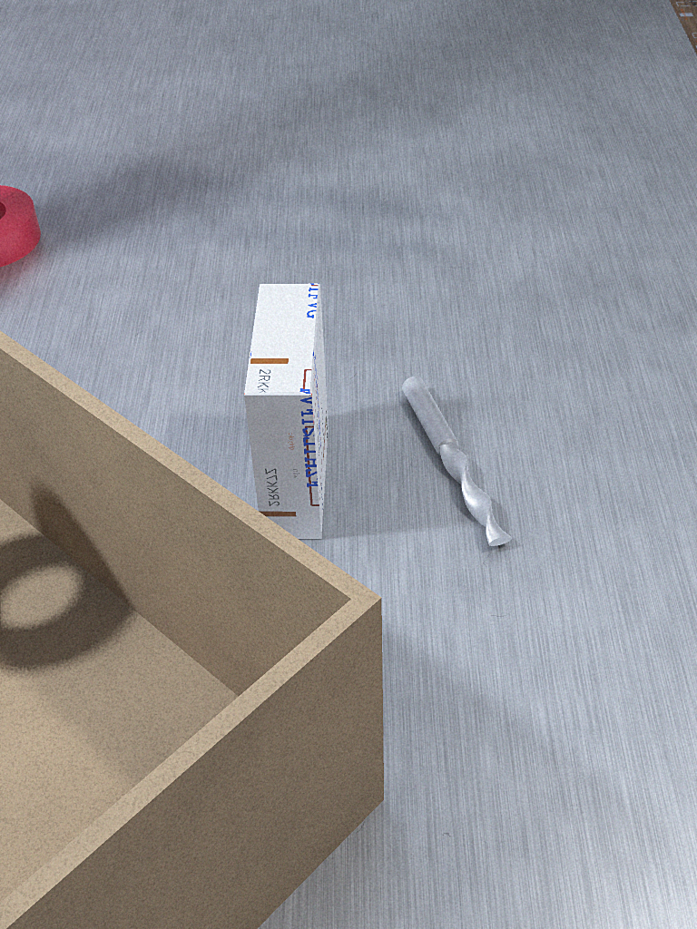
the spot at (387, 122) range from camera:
791 millimetres
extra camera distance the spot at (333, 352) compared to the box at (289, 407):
152 millimetres
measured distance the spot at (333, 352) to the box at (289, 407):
157 millimetres
